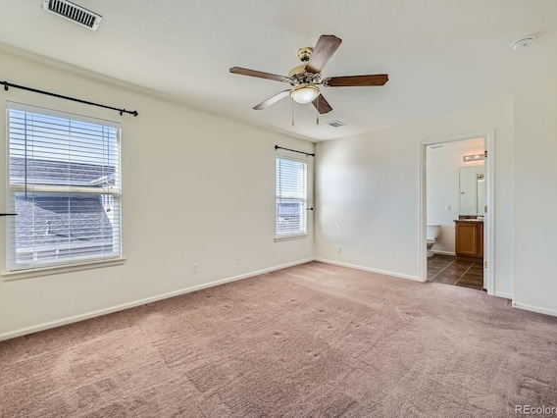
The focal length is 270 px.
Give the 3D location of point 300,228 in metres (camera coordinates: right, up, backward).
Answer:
(0.44, -0.39, -5.44)

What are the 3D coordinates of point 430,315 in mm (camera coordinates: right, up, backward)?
(1646, -1154, -2974)

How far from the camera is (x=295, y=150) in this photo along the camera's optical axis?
5.20m

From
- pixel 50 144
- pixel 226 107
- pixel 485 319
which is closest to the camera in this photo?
pixel 50 144

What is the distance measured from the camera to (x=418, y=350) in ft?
7.38

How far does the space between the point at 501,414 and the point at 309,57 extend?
2.64 metres

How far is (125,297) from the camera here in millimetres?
2975

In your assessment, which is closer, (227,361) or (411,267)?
(227,361)

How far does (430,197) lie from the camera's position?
7011 millimetres

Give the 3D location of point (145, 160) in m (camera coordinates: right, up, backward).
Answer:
(-1.61, 0.59, -3.12)

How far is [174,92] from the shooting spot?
310 centimetres

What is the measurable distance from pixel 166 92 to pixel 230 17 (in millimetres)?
1584

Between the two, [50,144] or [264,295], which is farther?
[264,295]

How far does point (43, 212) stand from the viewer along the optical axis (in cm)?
242

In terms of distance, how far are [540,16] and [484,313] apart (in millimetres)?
2757

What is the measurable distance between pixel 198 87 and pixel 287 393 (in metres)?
3.01

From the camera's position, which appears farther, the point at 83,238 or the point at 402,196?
the point at 402,196

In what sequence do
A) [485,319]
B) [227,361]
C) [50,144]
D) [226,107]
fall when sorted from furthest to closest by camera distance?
[226,107] > [485,319] > [50,144] > [227,361]

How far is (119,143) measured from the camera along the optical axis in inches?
115

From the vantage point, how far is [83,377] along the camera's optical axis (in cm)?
179

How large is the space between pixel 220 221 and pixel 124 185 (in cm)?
140

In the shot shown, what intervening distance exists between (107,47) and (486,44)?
317cm

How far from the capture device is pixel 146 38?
2080 mm
